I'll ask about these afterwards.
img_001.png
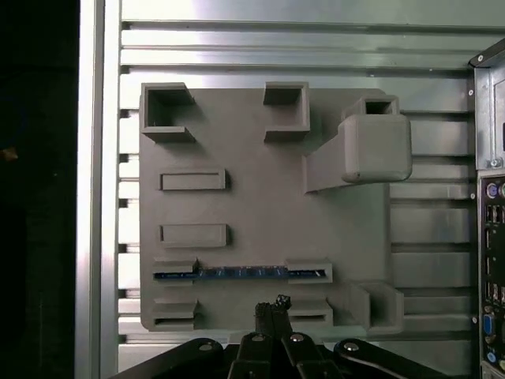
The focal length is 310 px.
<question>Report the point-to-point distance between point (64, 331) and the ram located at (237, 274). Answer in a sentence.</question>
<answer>The distance separating point (64, 331) and the ram located at (237, 274) is roughly 105.6 cm.</answer>
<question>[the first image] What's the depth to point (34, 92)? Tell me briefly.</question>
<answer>Point (34, 92) sits 104.9 cm from the camera.</answer>
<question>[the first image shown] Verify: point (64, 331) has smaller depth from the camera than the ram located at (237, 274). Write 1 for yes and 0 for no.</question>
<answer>0</answer>
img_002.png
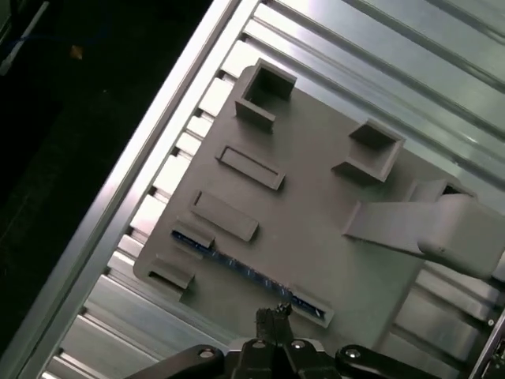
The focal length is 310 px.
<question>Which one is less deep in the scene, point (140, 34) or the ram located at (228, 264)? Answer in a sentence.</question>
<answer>Of point (140, 34) and the ram located at (228, 264), the one in front from the camera's view is the ram located at (228, 264).</answer>
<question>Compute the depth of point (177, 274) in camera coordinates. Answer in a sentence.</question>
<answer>Relative to the camera, point (177, 274) sits at a depth of 24.7 cm.</answer>
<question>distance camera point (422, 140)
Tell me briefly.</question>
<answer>The distance between the lens and point (422, 140) is 27.8 cm.</answer>
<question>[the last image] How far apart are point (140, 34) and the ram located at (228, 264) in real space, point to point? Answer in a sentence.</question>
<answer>Measured point to point, point (140, 34) and the ram located at (228, 264) are 107.4 cm apart.</answer>
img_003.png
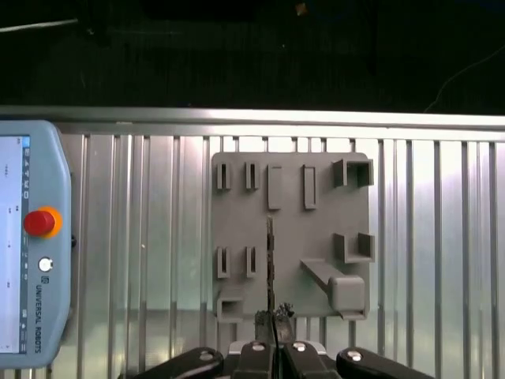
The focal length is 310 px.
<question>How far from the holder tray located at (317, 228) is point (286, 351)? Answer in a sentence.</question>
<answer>In the real scene, point (286, 351) and the holder tray located at (317, 228) are separated by 30.6 cm, point to point.</answer>
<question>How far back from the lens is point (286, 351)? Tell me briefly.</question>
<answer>The distance from the camera to point (286, 351) is 11.5 cm.</answer>
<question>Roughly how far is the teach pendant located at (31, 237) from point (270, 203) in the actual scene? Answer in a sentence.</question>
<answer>Measured in 3D, the distance from the teach pendant located at (31, 237) to point (270, 203) is 28.9 cm.</answer>
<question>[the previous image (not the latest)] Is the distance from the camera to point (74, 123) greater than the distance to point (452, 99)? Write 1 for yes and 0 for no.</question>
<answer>1</answer>
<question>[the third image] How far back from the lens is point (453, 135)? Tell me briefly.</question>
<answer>Along the camera's viewing axis, point (453, 135) is 43.0 cm out.</answer>
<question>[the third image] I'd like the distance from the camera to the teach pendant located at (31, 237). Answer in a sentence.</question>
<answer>Along the camera's viewing axis, the teach pendant located at (31, 237) is 36.6 cm out.</answer>
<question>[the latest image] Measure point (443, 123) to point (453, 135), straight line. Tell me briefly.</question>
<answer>Between point (443, 123) and point (453, 135), the distance is 2.1 cm.</answer>
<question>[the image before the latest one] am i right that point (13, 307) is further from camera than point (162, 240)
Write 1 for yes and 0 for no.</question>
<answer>1</answer>
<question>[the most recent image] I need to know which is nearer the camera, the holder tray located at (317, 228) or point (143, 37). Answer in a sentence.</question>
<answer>Of the two, the holder tray located at (317, 228) and point (143, 37), the one nearest the camera is the holder tray located at (317, 228).</answer>
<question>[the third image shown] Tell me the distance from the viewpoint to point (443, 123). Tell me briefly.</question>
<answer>The distance from the camera to point (443, 123) is 42.9 cm.</answer>
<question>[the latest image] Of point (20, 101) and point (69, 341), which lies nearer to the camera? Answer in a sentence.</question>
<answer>Out of point (20, 101) and point (69, 341), closest to the camera is point (69, 341).</answer>
